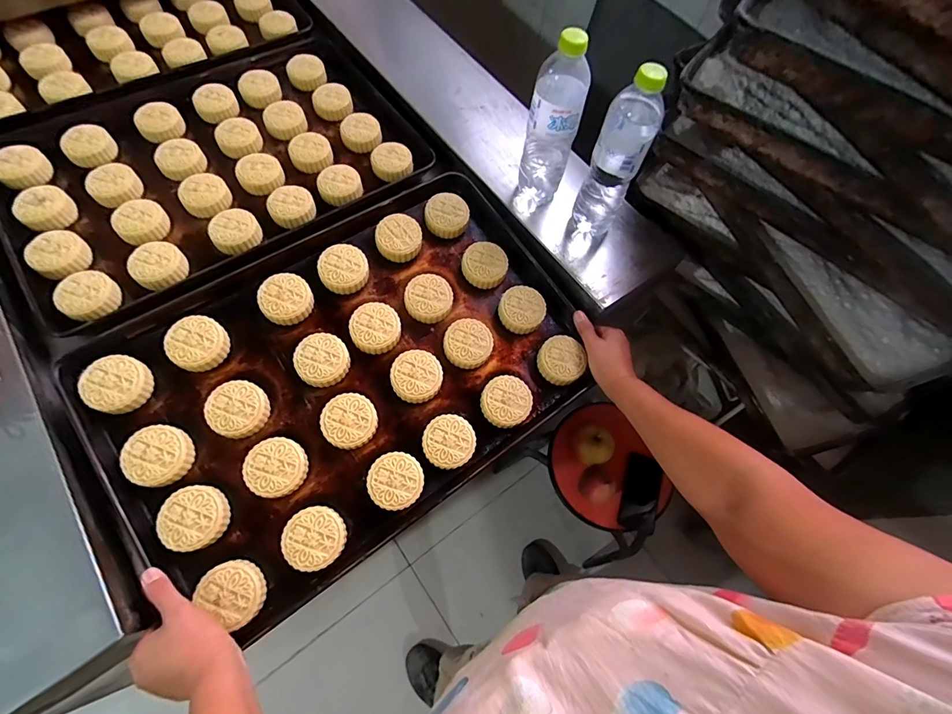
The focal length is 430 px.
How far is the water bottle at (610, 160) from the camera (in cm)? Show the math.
Edge pixels: (662, 64), (567, 254)
True size ~ 28.0 cm
Apparent size = sqrt((662 - 567)**2 + (254 - 64)**2) = 212 px
Distance = focal length * true size / apparent size = 430 * 28.0 / 212 = 56.8 cm
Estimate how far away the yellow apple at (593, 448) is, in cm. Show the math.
Edge pixels: (593, 424), (593, 465)
True size ~ 8.7 cm
Apparent size = 465 - 424 = 41 px
Distance = focal length * true size / apparent size = 430 * 8.7 / 41 = 91.2 cm
